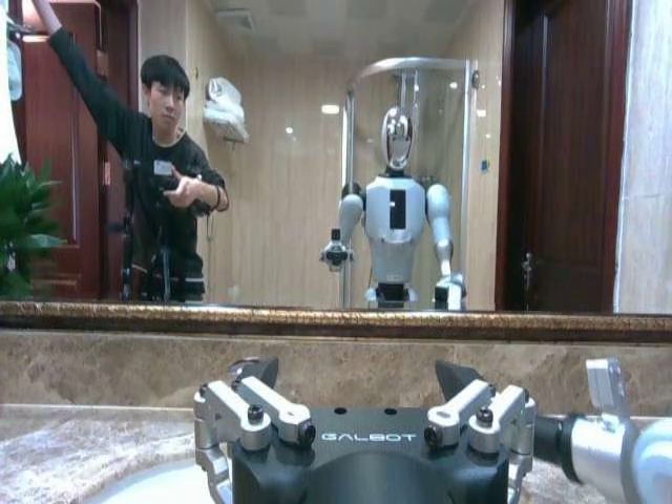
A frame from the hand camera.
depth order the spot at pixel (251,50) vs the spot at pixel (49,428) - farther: The spot at pixel (251,50).
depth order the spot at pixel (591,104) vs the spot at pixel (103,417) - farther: The spot at pixel (591,104).
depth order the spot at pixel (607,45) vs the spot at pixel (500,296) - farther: The spot at pixel (500,296).
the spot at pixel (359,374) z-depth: 0.77 m.
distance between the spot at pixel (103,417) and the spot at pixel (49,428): 0.09 m.
